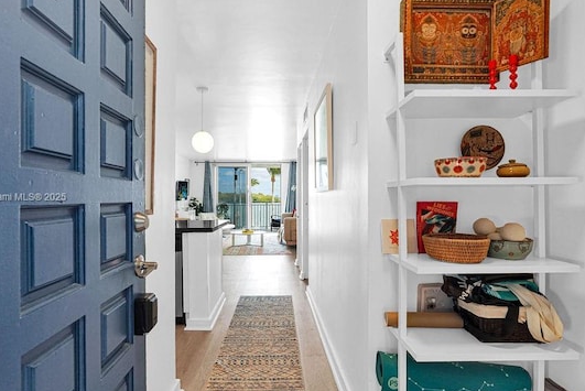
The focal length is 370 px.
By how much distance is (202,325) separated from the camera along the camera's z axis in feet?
10.5

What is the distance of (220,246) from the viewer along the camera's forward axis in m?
4.06

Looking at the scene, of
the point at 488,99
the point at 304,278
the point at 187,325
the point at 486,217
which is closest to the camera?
the point at 488,99

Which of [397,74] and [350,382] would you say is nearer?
[397,74]

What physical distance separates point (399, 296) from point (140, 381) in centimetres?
96

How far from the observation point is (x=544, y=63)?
5.19ft

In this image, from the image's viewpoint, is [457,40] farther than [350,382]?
No

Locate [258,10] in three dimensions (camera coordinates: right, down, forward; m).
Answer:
(-0.23, -1.22, 2.45)

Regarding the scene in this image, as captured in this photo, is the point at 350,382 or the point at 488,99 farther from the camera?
the point at 350,382

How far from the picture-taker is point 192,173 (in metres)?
11.7

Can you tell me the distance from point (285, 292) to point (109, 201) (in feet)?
12.7

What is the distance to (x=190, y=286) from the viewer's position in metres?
3.22

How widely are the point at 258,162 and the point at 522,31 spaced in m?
10.5

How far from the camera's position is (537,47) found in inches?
55.9

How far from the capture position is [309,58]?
3334 mm

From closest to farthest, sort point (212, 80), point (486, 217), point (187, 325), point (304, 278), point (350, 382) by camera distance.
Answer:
point (486, 217) → point (350, 382) → point (187, 325) → point (212, 80) → point (304, 278)

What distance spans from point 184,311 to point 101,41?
9.21ft

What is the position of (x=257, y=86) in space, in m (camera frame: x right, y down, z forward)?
(-0.40, -1.22, 4.13)

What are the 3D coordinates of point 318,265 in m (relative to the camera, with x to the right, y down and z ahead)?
(0.25, 0.67, 3.53)

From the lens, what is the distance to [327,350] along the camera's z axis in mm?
2694

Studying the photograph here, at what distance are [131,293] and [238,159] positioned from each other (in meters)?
10.5

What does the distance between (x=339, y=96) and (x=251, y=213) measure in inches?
392

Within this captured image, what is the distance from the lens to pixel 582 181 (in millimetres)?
1407
